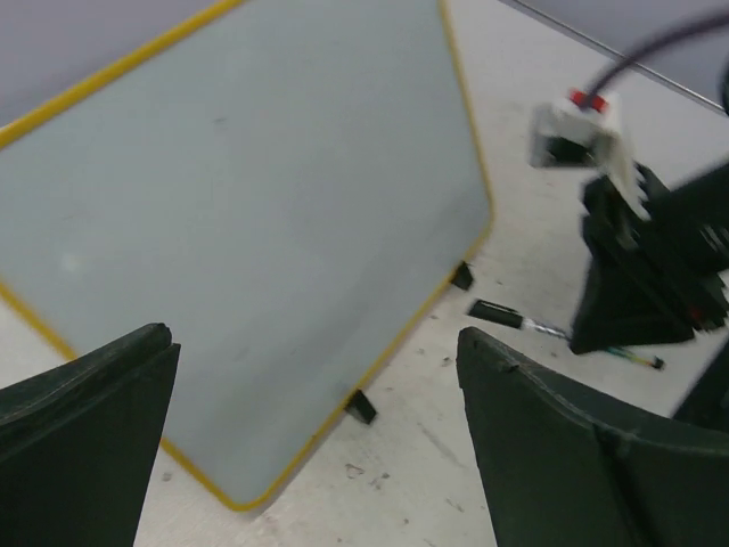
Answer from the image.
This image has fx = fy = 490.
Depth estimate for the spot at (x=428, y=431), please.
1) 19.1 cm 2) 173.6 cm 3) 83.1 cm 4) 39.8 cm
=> 4
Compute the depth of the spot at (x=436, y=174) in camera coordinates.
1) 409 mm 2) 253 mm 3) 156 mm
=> 1
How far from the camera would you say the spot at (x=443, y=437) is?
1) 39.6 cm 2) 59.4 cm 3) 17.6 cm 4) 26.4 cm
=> 1
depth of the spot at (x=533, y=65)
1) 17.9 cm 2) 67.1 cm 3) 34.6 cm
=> 2
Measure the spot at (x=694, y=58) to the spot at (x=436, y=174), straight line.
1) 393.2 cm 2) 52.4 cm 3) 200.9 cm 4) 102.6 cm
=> 2
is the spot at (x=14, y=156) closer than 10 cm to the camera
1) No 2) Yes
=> 1
